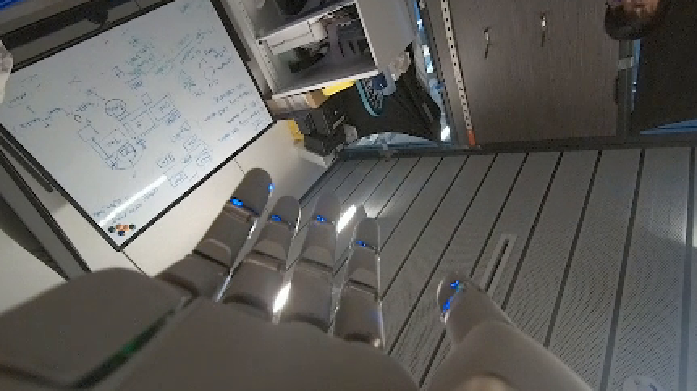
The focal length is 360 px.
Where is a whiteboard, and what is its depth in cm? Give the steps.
Position in the image: (130, 107)
Edges: (47, 179), (227, 31)
Apparent span = √((227 − 47)² + (179 − 31)²) = 233 px
Physical span ≈ 111.2 cm
Depth = focal length × physical span / apparent span = 360 × 111.2 / 233 = 171.8 cm
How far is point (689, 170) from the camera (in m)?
1.765
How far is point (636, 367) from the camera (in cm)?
124.3
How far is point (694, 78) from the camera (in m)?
1.569
